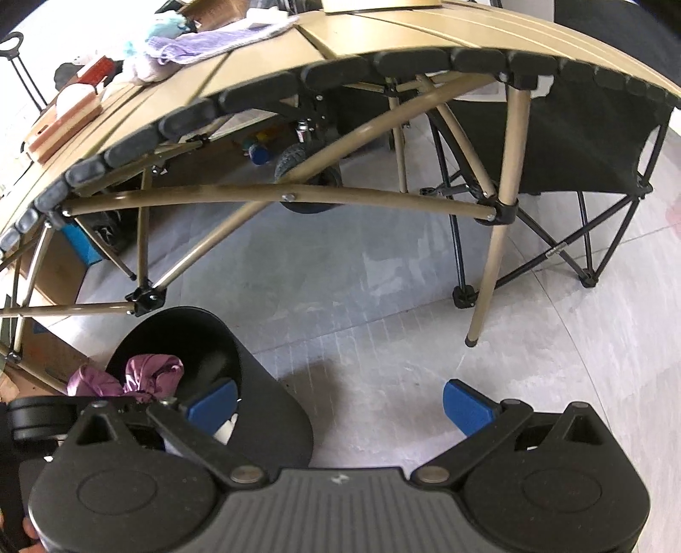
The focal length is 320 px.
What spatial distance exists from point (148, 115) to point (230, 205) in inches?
33.62

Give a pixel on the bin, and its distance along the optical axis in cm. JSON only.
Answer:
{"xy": [272, 408], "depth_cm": 33.3}

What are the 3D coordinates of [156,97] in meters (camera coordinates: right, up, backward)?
(-0.113, 0.128, -0.137)

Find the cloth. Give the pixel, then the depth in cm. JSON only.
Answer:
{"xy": [144, 374], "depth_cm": 22.9}

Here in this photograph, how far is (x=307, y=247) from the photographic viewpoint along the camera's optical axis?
28.65 inches

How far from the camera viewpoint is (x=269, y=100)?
3.95 inches

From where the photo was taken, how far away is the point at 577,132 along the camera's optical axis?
0.378 metres

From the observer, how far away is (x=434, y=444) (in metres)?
0.456

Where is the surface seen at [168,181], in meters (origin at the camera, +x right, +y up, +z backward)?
(-0.722, 0.521, -1.101)

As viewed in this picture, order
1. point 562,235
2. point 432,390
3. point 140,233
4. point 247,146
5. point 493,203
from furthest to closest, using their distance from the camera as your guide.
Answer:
point 247,146 → point 562,235 → point 432,390 → point 140,233 → point 493,203

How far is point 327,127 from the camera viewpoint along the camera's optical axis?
0.638m

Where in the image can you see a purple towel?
(204, 44)

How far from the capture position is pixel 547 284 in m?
0.561

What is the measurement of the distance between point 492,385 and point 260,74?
0.534 metres

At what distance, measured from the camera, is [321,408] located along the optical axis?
52.5cm

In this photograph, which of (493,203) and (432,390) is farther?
(432,390)

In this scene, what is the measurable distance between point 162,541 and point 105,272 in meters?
1.175

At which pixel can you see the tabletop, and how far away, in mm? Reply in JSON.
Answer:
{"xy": [340, 38], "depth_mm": 120}

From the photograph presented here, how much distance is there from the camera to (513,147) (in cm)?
22.1

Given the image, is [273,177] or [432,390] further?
[273,177]

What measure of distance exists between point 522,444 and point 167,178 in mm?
1442
